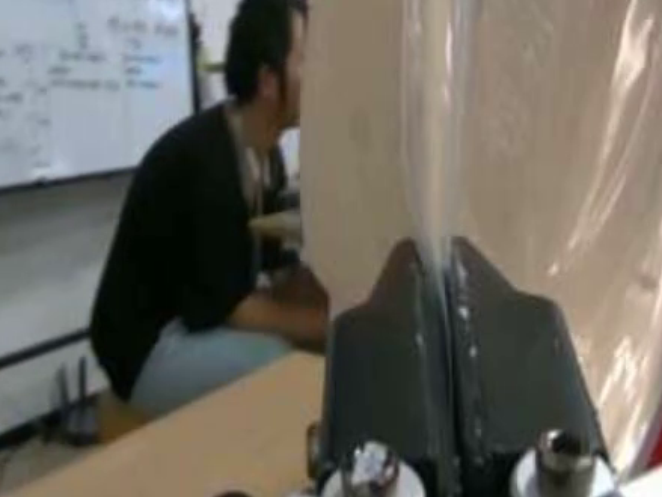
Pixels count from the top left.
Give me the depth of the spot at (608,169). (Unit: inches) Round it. 8 in
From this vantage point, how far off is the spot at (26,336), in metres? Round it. 2.78 m
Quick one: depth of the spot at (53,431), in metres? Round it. 2.87 m
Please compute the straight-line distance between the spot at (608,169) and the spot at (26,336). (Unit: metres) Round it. 2.86 m
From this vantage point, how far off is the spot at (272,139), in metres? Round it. 1.84 m
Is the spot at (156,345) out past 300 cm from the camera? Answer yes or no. no
